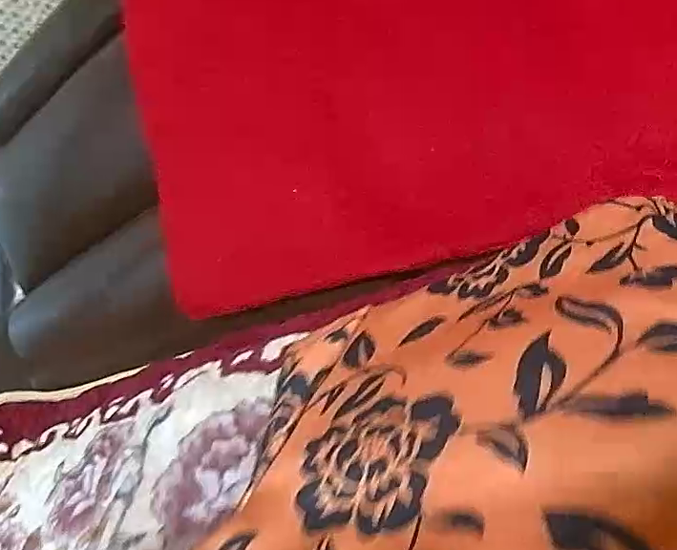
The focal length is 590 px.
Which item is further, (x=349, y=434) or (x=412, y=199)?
(x=412, y=199)

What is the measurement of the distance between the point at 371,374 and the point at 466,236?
0.466 feet

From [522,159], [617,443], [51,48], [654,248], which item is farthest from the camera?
[51,48]

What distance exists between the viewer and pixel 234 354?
493mm

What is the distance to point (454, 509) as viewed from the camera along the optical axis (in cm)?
18.1

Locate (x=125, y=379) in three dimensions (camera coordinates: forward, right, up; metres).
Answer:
(0.595, -0.229, -0.101)

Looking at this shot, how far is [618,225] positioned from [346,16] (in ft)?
0.857

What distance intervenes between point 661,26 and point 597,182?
11.3 cm

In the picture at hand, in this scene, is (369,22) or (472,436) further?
(369,22)

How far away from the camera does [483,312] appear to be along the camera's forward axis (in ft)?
0.874

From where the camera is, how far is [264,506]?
0.246 meters

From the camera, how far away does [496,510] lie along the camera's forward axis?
0.170 metres

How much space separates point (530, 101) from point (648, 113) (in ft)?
0.243

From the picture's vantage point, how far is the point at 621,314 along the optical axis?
8.21 inches

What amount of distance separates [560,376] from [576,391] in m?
0.010

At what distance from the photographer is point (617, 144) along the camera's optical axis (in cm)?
32.6

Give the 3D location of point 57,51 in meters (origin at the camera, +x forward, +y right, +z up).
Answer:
(0.667, -0.366, 0.304)

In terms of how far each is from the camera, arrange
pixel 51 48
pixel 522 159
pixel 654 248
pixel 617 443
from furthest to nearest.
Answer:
pixel 51 48
pixel 522 159
pixel 654 248
pixel 617 443

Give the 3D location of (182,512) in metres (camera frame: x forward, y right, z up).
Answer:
(0.375, -0.112, -0.158)

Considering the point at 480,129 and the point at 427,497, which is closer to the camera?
the point at 427,497

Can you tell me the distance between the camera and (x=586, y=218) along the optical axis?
0.279 meters

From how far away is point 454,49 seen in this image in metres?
0.371

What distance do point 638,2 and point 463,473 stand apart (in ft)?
1.012
